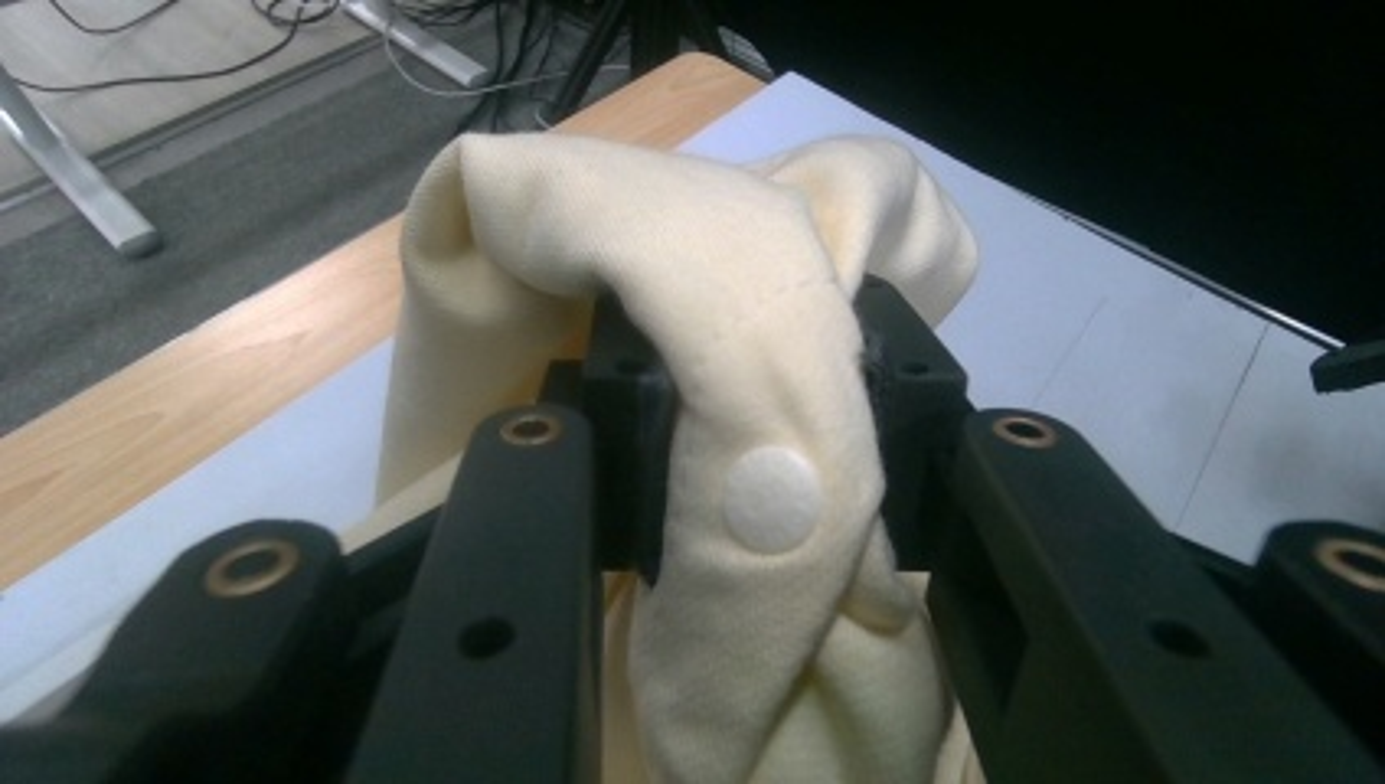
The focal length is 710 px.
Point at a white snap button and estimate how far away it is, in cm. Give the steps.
Location: (772, 498)
Endpoints: (772, 449), (772, 553)
Span in the image = 553 - 449 = 104 px
Physical span ≈ 1.2 cm
Depth = focal length · physical span / span in the image = 710 · 1.2 / 104 = 8.2 cm
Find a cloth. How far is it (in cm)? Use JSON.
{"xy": [775, 684], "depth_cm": 7.9}
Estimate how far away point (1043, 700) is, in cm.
6.1
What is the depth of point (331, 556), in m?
0.063
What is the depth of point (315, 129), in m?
1.535
